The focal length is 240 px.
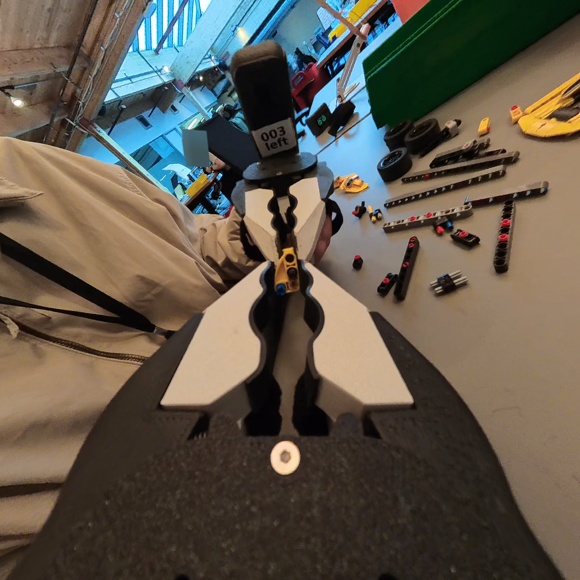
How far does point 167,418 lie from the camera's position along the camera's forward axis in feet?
0.198

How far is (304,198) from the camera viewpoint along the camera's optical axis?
0.627 ft

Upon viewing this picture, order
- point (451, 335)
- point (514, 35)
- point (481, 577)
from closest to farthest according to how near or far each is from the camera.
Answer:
point (481, 577) → point (451, 335) → point (514, 35)

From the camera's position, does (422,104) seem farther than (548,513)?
Yes

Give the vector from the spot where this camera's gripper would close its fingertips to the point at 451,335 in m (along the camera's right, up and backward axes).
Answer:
(0.116, -0.048, -0.021)

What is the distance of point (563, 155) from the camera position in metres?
0.203

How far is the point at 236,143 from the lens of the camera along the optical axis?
1.277 m

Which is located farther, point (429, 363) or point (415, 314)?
point (415, 314)

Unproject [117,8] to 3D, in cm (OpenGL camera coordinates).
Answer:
(-254.4, 414.6, -358.6)

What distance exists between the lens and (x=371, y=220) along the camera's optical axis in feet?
1.062

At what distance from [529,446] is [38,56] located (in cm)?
610.8

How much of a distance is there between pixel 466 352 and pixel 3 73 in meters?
5.586

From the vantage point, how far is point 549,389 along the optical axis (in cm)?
12.7

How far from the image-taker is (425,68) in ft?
1.176

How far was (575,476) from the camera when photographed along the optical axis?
0.349 ft

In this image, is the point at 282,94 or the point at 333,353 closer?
the point at 333,353

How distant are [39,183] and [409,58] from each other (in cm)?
51.9

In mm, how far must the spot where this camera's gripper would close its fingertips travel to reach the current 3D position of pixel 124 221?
294

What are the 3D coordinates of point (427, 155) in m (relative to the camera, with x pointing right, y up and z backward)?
(0.187, 0.184, -0.332)

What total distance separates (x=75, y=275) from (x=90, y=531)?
30.9 centimetres

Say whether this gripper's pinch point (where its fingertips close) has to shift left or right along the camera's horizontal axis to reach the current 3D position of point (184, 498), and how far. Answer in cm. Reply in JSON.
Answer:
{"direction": "left", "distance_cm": 1.8}

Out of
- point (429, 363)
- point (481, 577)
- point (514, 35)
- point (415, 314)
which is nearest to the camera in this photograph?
point (481, 577)

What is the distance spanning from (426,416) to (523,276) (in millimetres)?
171

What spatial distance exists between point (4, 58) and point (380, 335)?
5708 mm

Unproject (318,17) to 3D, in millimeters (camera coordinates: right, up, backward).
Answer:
(514, 4919, -4385)

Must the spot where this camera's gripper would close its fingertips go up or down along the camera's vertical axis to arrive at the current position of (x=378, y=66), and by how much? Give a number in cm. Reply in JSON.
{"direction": "up", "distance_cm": 44.9}

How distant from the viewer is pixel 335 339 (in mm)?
83
